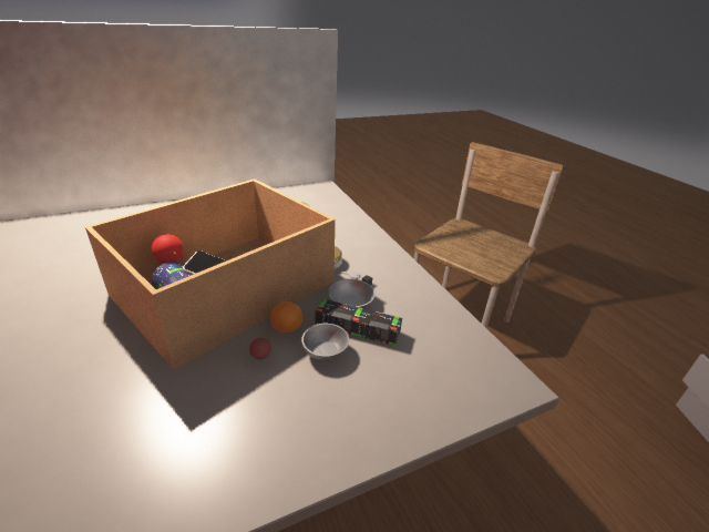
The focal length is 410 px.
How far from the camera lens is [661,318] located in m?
2.26

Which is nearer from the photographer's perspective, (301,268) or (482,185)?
(301,268)

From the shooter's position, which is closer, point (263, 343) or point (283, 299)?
point (263, 343)

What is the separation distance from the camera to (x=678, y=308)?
7.700 ft

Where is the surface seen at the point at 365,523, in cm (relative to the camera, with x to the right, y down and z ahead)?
(3.3, 81.5, 130.6)

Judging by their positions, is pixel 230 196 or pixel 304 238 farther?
pixel 230 196

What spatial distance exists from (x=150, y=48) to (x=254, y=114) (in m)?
0.32

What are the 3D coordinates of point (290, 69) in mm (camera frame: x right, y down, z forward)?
(-197, -608, 1276)

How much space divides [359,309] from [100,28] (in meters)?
0.96

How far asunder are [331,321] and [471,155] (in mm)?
1387

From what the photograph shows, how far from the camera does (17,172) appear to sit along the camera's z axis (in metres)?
1.12

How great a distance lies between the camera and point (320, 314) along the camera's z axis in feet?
2.76

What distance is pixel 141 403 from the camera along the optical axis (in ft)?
2.23

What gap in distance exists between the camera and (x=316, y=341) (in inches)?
31.99

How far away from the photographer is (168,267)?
0.88 metres

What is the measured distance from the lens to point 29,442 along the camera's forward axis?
61.4cm

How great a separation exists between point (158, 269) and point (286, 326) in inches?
12.24
